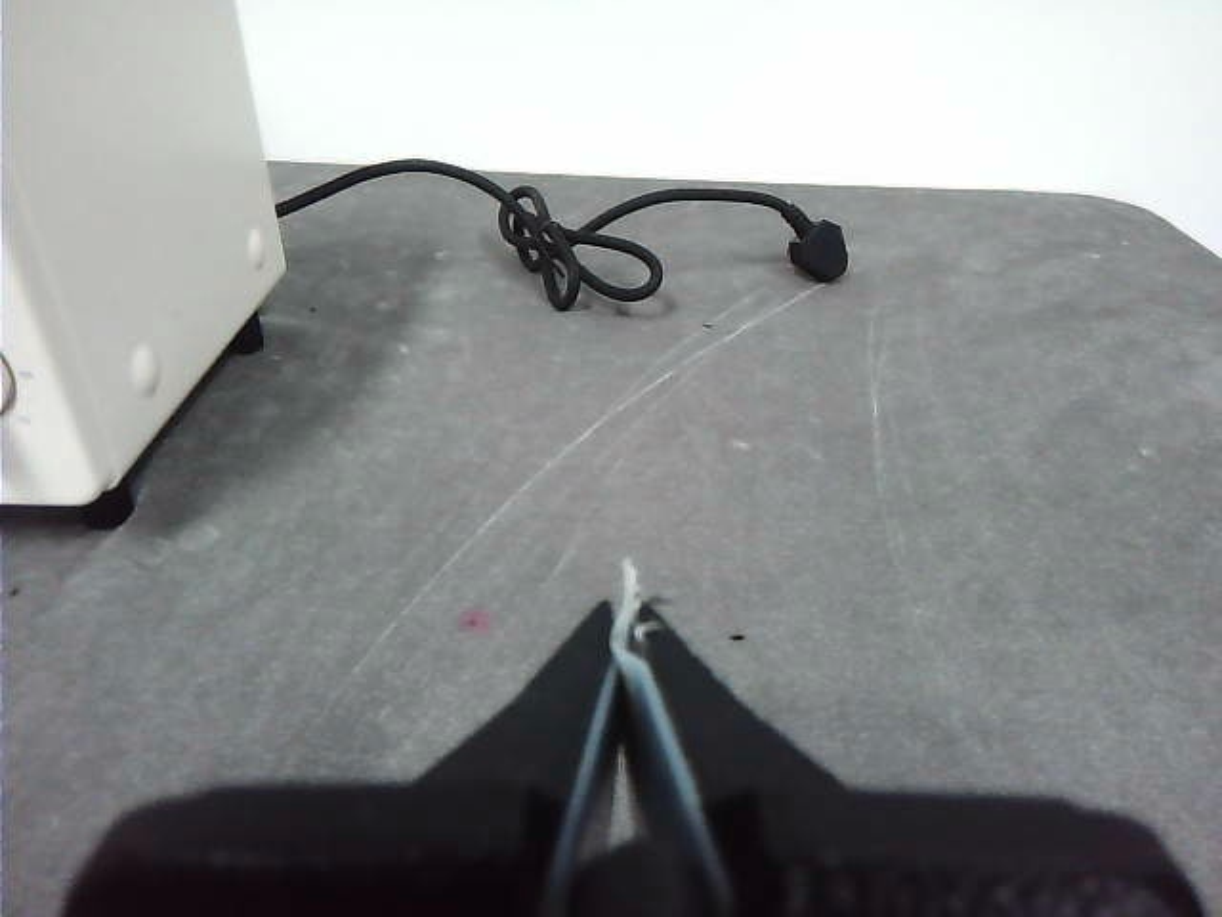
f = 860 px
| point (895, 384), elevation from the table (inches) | 0.0 |
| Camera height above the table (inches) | 8.1 |
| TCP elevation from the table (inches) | 4.3 |
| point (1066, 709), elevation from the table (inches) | 0.0 |
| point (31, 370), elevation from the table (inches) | 3.1 |
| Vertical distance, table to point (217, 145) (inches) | 4.2 |
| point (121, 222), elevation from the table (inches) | 4.1 |
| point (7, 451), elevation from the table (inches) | 2.0 |
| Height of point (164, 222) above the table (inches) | 3.8 |
